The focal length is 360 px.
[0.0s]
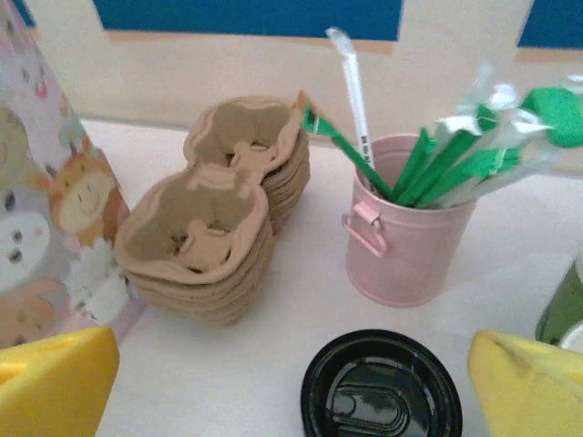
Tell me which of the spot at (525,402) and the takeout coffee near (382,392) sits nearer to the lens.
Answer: spot at (525,402)
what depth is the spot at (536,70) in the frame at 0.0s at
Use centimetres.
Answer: 39.1
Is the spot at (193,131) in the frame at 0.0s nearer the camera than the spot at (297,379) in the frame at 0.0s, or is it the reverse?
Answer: spot at (297,379) in the frame at 0.0s
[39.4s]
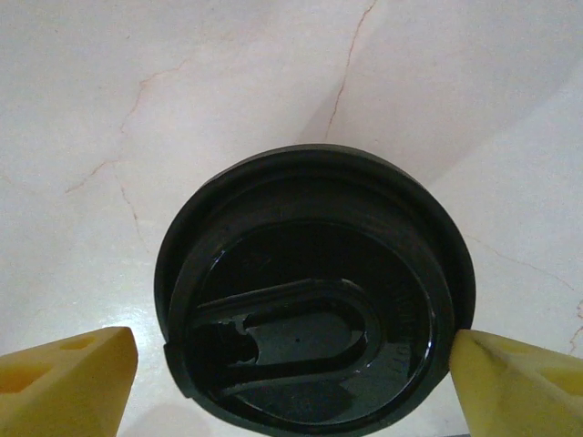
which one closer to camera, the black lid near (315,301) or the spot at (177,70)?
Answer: black lid near (315,301)
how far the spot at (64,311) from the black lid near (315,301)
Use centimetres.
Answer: 22.5
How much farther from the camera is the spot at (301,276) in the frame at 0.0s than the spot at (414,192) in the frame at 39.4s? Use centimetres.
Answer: 25.3
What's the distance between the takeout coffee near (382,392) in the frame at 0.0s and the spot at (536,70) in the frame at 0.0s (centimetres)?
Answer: 38.3
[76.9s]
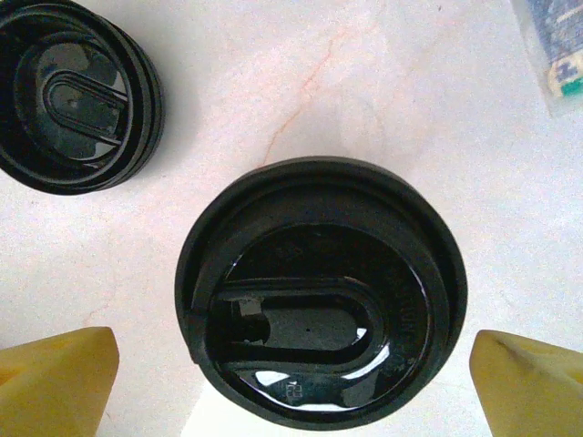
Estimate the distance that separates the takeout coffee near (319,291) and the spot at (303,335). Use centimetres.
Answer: 1.4
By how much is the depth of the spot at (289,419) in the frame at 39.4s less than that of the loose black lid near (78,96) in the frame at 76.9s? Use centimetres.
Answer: 8.6
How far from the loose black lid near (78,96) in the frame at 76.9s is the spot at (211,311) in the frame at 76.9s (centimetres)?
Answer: 15.2
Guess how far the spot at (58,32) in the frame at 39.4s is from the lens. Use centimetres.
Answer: 18.8
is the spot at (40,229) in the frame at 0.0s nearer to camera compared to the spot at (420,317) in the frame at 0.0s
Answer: yes
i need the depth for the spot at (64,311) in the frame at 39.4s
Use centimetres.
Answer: 23.8
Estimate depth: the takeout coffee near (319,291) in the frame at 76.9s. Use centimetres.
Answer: 9.4
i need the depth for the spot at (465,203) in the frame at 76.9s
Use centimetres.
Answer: 20.8
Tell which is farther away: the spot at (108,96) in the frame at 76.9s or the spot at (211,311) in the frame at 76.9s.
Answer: spot at (108,96) in the frame at 76.9s
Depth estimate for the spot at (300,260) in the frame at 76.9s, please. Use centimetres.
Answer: 9.4
